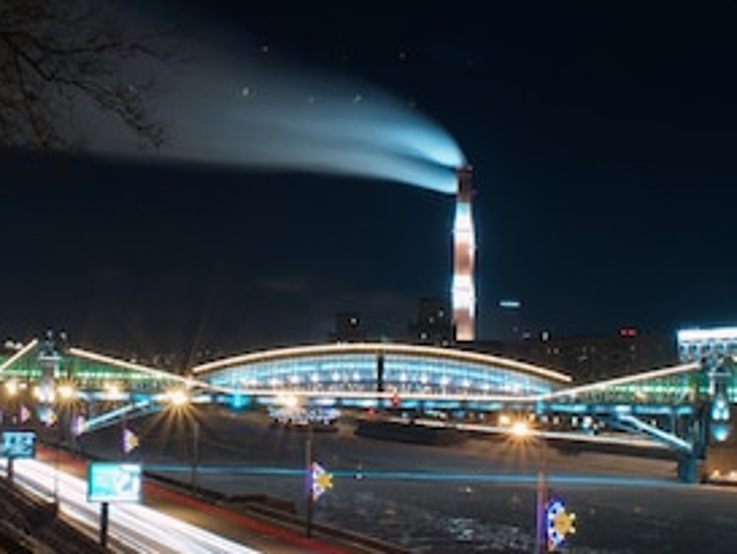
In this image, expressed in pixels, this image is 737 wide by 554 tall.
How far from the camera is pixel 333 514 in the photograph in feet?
237

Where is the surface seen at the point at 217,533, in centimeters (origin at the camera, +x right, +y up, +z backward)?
(-719, -1222, -5625)

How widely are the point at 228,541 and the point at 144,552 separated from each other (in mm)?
7142

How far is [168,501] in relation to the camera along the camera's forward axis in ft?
229

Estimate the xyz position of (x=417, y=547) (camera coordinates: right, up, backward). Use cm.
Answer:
(232, -1331, -5941)

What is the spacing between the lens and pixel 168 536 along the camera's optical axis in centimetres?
5287

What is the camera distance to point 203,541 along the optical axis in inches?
2058

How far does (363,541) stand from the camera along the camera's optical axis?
55.1m

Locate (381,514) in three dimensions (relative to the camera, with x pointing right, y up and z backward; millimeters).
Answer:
(750, -14455, -73140)

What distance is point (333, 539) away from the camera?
57119 millimetres

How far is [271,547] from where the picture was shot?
52861mm

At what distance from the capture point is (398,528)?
221ft

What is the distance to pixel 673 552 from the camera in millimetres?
64852
